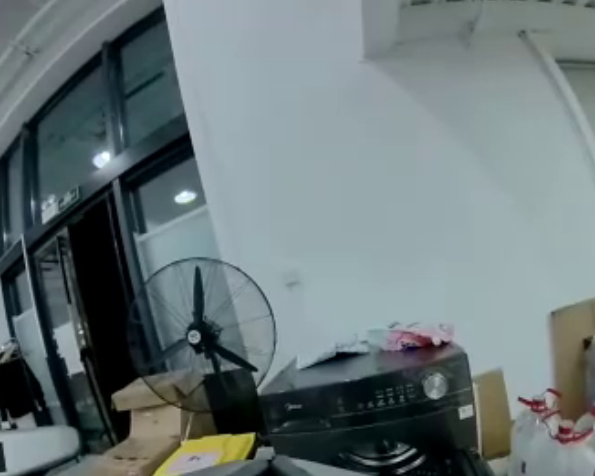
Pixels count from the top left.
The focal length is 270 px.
Seen from the camera, the spot at pixel column 250, row 75 lies at a depth of 1.73 m.
The machine at column 389, row 393 lies at roughly 0.59 m from the camera.
The range from the camera to the spot at pixel column 163, row 230 is 2.08 m.
The camera sees the spot at pixel column 415, row 283 at a depth of 1.33 m.
distance from the machine at column 389, row 393 to the spot at pixel column 250, row 75 is roughly 1.88 m
Along the camera's viewing axis, the spot at pixel column 265, row 238 is 1.53 m out.
In this image, the depth of the spot at pixel column 154, row 137 is roughly 2.12 m.
